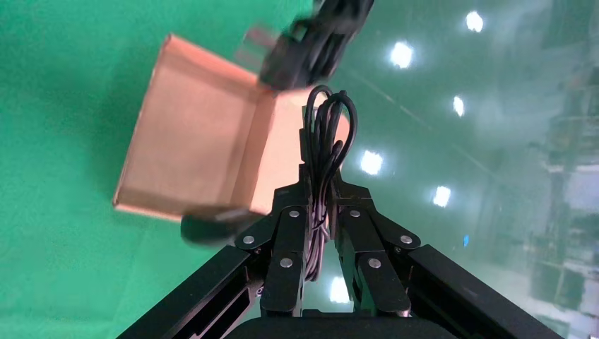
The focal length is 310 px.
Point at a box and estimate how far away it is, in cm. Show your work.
Position in the image: (212, 153)
Edge pixels: (197, 215), (242, 68)
Apparent size = sqrt((242 - 197)^2 + (215 - 68)^2) = 154 px
Physical size ≈ 22.9 cm
Depth = focal length * physical size / apparent size = 310 * 22.9 / 154 = 46.1 cm
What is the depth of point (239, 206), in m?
0.466
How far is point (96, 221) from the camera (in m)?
0.394
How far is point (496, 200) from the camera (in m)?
1.020
